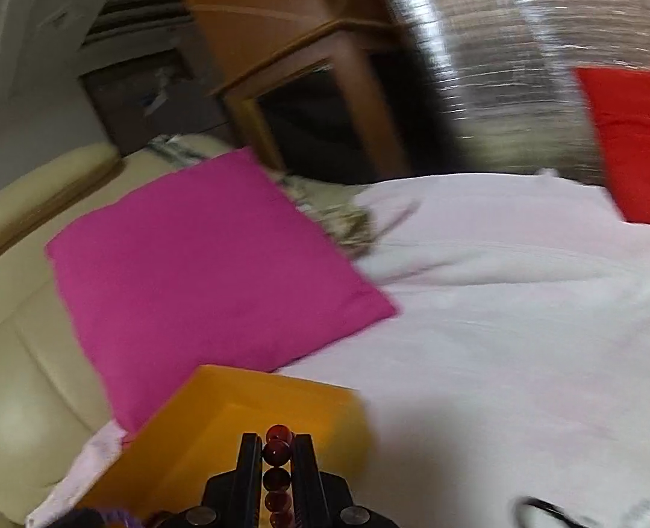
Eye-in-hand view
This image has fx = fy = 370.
Let me know how far beyond pixel (532, 245) pixel (25, 187) sits along the viewing direction. about 9.9 centimetres
Let me know how far beyond pixel (514, 435) pixel (144, 151) sits along the viewing direction. about 58.2 centimetres
Let me know how far beyond pixel (389, 377) pixel (472, 95) sits along the viewing direction. about 46.8 centimetres
